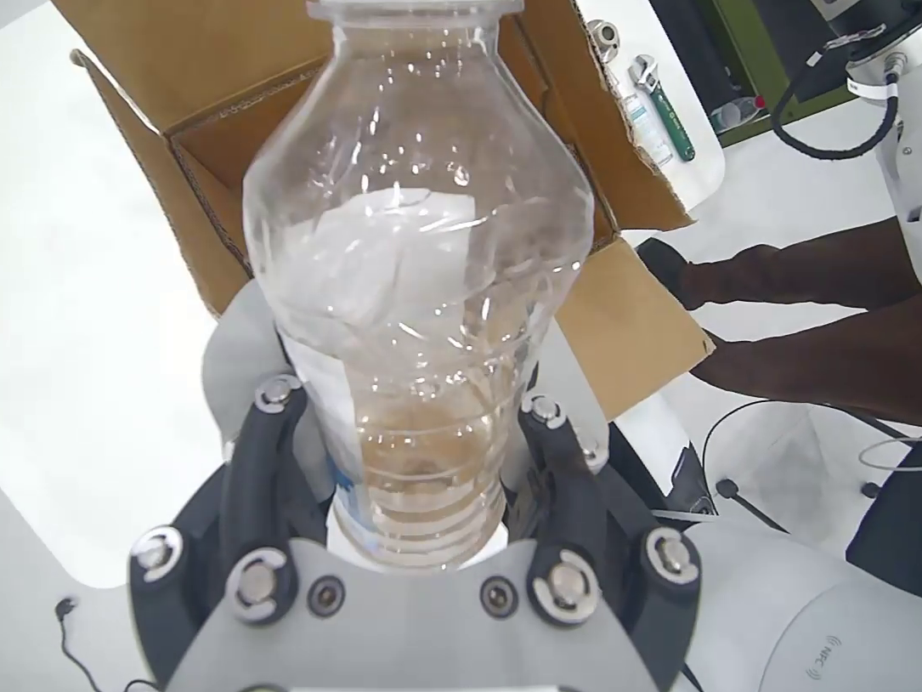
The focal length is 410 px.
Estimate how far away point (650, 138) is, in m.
0.540
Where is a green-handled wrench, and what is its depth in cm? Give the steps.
Position in the image: (645, 67)
Endpoints: (638, 56), (683, 161)
Size in the image = sqrt((683 - 638)^2 + (161 - 56)^2) = 114 px
Real size: about 15.4 cm
Distance = focal length * real size / size in the image = 410 * 15.4 / 114 = 55.4 cm
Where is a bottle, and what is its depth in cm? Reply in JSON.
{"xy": [739, 110], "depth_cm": 98.0}
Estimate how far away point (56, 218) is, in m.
0.426
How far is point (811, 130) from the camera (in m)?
1.336
